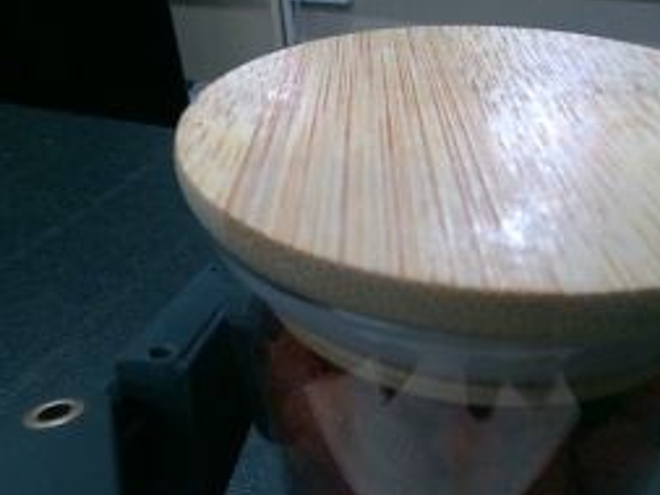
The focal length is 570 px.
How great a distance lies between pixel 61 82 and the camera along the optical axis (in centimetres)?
122.6

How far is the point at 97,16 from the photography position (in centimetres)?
122.8

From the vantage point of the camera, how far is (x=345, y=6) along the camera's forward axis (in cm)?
151.5

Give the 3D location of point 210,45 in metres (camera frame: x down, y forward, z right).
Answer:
(-0.599, 1.739, -0.347)

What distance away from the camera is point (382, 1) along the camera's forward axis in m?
1.467

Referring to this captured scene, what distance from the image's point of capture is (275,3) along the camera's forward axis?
5.126 feet

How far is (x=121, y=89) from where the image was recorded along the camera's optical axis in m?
1.315

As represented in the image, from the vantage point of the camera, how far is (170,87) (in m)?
1.402

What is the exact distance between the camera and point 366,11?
1497mm

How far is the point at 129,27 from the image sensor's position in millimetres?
1279

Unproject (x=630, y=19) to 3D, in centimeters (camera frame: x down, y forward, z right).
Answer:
(-53.5, 123.9, 69.9)
